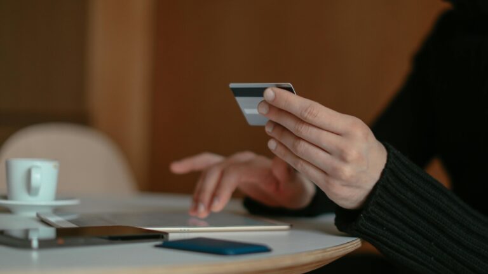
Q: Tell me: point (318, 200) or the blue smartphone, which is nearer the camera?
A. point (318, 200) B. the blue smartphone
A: B. the blue smartphone
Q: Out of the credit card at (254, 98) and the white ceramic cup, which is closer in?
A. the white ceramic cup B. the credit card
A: B. the credit card
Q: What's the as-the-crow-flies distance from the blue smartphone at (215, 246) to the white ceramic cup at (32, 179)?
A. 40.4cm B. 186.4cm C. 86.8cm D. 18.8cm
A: A. 40.4cm
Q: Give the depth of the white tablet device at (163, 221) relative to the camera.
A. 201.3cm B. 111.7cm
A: B. 111.7cm
